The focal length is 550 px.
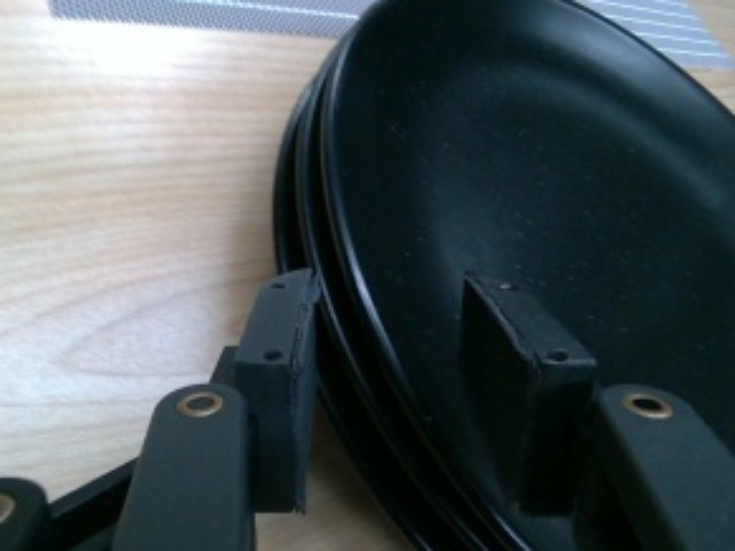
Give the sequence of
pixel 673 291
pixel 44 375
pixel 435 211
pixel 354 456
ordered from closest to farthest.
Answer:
1. pixel 354 456
2. pixel 44 375
3. pixel 435 211
4. pixel 673 291

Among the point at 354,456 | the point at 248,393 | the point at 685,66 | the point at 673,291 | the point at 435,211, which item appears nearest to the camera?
the point at 248,393

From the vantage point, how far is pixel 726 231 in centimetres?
21.9

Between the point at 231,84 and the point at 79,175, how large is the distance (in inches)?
2.42

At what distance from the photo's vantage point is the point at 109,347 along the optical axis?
0.124 meters

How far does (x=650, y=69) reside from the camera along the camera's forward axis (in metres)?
0.218

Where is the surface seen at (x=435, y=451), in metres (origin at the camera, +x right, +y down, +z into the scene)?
(0.011, 0.028, 0.087)

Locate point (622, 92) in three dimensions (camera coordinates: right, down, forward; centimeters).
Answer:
(9.9, -7.1, 21.9)

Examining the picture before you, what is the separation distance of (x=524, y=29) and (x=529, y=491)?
17.3 centimetres

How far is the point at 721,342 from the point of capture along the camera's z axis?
0.654ft

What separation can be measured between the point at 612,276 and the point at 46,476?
0.178m

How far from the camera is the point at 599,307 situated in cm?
18.7

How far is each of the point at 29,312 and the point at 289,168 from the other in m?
0.067

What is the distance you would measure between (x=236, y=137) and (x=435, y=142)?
0.062 meters

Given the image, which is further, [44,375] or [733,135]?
[733,135]

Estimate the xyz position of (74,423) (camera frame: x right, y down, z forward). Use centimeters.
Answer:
(-6.3, 3.2, 11.3)

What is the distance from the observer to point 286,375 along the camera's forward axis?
7.2 cm

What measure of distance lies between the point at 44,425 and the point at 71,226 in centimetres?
4.9

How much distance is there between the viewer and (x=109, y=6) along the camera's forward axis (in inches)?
6.71

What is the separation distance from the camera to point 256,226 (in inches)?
6.22

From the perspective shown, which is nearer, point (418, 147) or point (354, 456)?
point (354, 456)

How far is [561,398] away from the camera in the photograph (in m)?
0.072

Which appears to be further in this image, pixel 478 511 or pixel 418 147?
pixel 418 147
